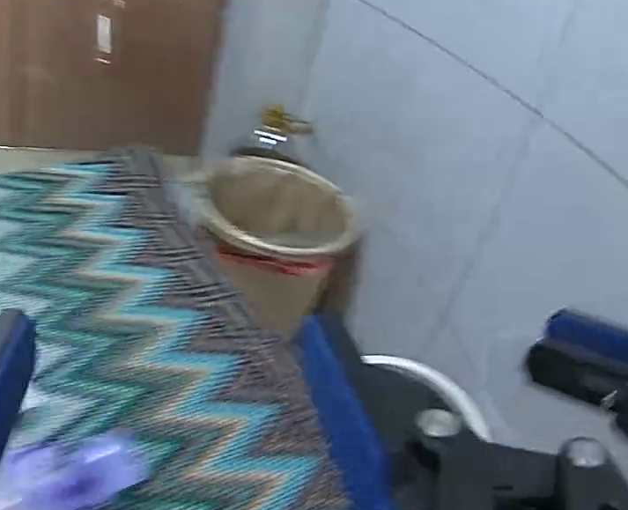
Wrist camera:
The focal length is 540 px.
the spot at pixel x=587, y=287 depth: 0.53 m.
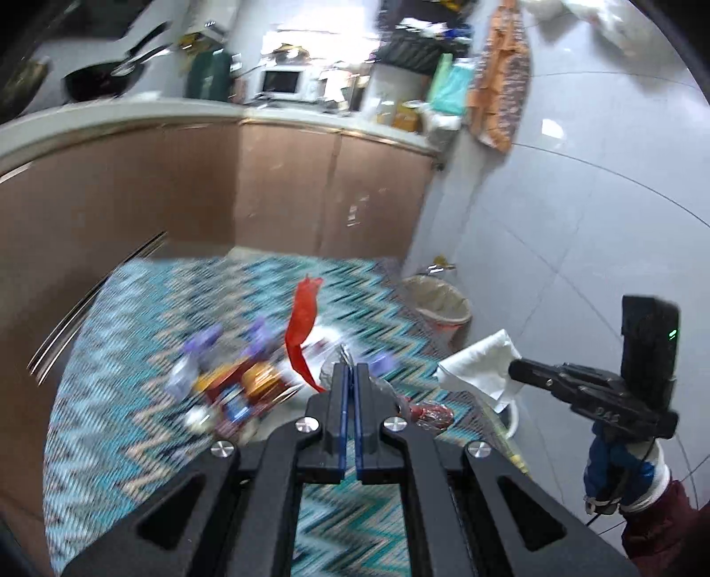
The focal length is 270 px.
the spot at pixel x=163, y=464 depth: 0.18 m.
